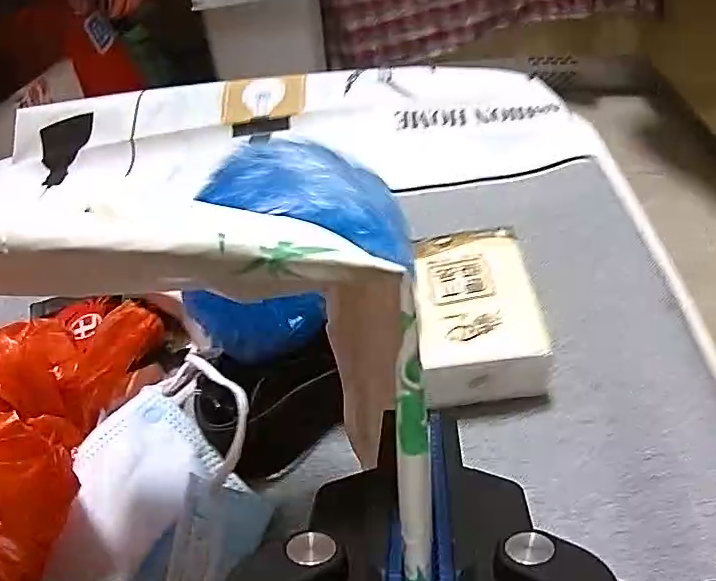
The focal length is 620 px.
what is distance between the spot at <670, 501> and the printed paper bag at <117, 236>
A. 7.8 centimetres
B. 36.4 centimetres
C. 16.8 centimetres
C
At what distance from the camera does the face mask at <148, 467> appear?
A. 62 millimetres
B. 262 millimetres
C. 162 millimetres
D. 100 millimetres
C
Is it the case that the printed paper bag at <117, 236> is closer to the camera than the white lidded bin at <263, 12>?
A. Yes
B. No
A
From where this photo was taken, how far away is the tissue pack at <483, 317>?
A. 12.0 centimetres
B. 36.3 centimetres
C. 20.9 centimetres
C
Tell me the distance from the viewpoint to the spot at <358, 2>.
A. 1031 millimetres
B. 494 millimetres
A
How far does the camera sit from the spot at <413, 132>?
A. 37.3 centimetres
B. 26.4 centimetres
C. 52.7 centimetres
A
